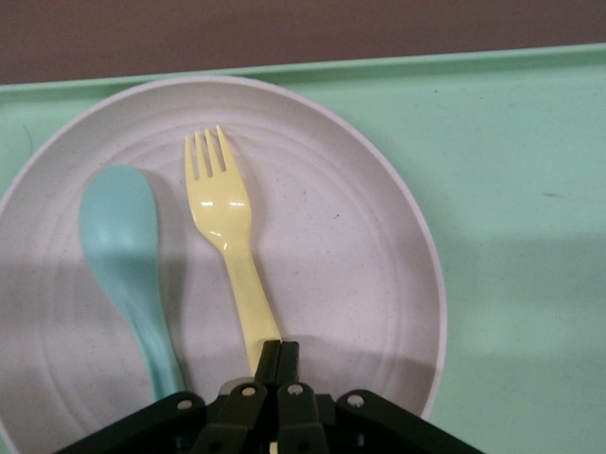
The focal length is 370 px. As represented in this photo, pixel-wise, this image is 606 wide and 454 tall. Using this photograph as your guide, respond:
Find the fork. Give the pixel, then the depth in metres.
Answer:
(222,203), 0.165 metres

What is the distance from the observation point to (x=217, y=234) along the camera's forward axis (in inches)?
6.55

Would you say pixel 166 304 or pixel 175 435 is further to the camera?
pixel 166 304

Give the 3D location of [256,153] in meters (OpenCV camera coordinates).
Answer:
(-0.023, -0.035, 0.169)

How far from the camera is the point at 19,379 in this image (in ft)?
0.52

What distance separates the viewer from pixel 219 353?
172mm

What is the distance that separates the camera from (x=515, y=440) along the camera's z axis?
0.16m

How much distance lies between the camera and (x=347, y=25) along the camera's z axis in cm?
17.3

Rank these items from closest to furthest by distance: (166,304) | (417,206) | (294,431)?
(294,431) < (417,206) < (166,304)

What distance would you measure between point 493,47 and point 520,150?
4.9 centimetres

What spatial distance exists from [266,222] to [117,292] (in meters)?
0.07

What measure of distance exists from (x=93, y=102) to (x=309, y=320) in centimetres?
14.9

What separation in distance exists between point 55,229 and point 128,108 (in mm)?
66

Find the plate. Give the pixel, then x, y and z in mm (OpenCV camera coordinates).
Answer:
[350,246], at (21, 8, 168)

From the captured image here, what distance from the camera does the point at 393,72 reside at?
0.537 feet

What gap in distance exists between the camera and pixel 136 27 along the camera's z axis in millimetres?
183

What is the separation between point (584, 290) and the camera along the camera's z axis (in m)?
0.16

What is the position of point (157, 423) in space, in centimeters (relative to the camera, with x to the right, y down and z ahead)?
(-4.1, 5.4, 10.0)

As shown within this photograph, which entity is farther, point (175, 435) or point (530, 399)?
point (530, 399)
